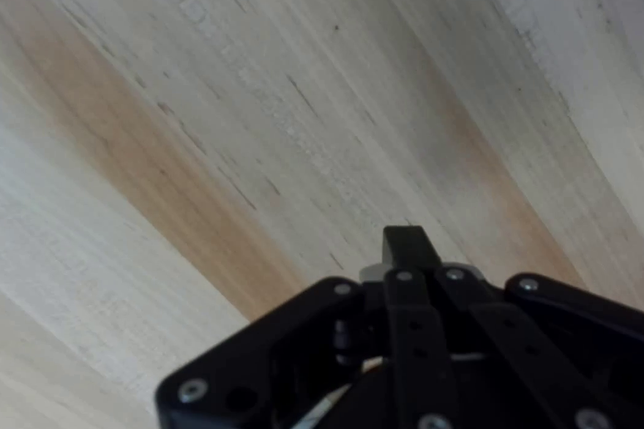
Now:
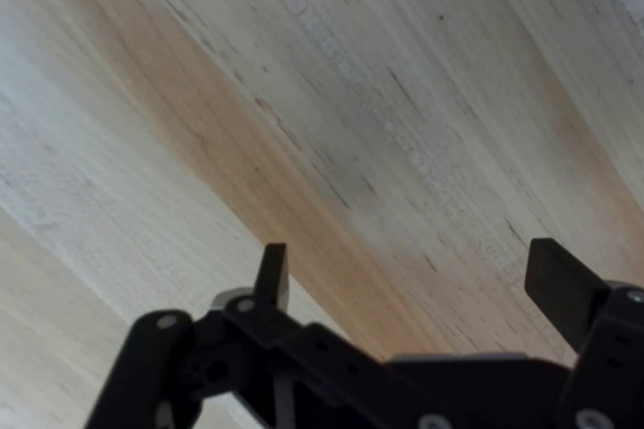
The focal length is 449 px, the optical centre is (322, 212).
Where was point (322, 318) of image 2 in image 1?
[233, 315]
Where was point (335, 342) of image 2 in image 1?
on the gripper
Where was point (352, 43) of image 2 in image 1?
[251, 50]
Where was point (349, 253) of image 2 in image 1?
[258, 252]
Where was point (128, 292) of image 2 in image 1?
[38, 292]
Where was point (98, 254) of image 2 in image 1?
[6, 255]
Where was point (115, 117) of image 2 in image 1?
[17, 120]
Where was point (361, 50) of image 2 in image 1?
[260, 57]
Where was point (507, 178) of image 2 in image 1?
[406, 180]
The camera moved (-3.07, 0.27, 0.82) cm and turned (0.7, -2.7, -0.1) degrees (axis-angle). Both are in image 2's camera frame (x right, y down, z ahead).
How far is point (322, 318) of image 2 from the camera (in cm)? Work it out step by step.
Same point in image 1: (233, 315)
Lens distortion: small
Without the rotation = (233, 315) rotated by (-0.7, 2.7, 0.1) degrees = (254, 320)
Disparity in x = 254 - 322 = -68 px
Pixels from centre = 254 - 322 = -68 px
Depth = (focal length * move right - pixels from centre * move ahead) / disparity = (449 * (-3.07) - (-68) * 0.82) / (-68) = (-1378.43 - (-55.76)) / (-68) = -1322.67 / (-68) = 19.5 cm
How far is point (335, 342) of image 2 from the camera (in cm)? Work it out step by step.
Same point in image 1: it moves with the camera, so can't triangulate
Depth ~ 9.3 cm
